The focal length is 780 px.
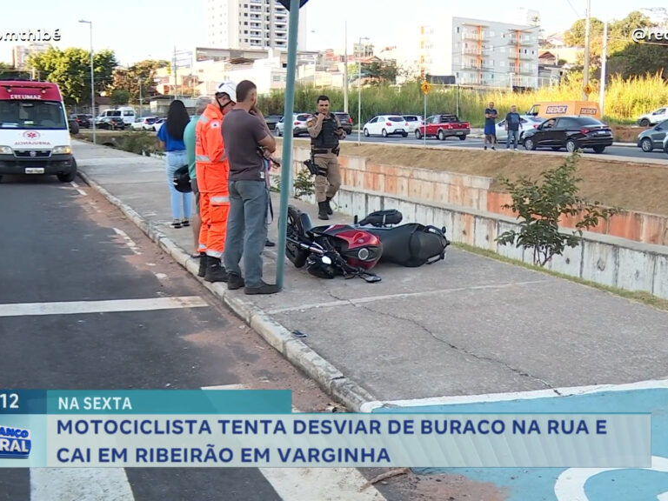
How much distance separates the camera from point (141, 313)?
7473 mm

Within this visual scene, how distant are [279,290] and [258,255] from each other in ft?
1.48

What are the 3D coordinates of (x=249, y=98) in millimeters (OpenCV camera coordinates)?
(-806, -1443, 7421)

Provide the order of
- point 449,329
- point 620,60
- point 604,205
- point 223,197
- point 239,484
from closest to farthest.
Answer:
point 239,484
point 449,329
point 223,197
point 604,205
point 620,60

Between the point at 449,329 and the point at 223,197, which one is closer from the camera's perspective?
the point at 449,329

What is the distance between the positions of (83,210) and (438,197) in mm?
11385

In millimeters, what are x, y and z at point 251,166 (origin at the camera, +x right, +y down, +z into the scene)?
(-770, -787, 7315)

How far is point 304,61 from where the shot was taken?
76184 millimetres

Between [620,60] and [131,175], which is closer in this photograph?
[131,175]

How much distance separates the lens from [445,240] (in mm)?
9104

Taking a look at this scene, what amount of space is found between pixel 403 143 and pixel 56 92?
74.4 feet

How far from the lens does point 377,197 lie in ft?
51.8

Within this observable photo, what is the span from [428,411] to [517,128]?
1090 inches

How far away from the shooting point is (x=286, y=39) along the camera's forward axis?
8.45 meters

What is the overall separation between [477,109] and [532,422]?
2220 inches

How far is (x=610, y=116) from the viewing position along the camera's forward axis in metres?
37.2

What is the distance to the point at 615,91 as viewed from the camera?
3824 centimetres

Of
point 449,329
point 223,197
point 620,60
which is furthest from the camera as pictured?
point 620,60

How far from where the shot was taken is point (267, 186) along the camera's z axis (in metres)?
7.74

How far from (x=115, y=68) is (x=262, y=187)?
7090 cm

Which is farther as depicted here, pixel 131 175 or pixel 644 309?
pixel 131 175

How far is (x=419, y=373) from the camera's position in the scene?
5.35m

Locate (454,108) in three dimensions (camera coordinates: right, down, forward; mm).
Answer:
(9241, -10907, 59603)
